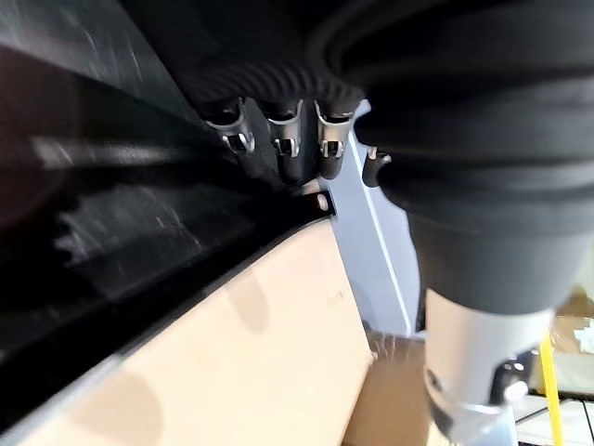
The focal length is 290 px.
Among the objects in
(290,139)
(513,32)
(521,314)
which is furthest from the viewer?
(290,139)

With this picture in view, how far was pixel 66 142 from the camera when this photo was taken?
0.292ft

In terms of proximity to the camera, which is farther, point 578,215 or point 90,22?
point 90,22

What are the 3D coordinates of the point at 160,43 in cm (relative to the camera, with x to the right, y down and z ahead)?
(-3.3, -4.5, 6.7)

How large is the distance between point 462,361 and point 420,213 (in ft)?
0.140

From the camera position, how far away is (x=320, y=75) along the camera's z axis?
65mm

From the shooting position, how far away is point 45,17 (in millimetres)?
86

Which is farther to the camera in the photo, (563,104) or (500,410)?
(500,410)

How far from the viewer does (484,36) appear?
0.131ft

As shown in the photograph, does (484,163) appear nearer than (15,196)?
Yes

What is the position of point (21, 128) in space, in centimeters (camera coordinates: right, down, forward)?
(-7.8, -3.1, 8.0)

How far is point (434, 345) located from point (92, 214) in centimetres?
10.9

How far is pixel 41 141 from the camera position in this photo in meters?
0.084

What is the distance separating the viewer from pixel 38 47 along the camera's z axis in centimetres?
8.5

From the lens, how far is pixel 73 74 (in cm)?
9.2

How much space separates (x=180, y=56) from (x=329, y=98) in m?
0.038

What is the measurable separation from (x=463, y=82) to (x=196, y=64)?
0.058m

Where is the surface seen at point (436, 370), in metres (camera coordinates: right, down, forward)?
(0.037, 0.037, 0.082)

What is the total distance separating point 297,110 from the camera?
12.1 cm

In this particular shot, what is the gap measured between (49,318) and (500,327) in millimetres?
112

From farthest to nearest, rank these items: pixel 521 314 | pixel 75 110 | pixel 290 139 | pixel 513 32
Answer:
pixel 290 139, pixel 75 110, pixel 521 314, pixel 513 32

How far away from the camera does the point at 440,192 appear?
0.183 feet

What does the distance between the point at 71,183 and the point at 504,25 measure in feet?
0.363
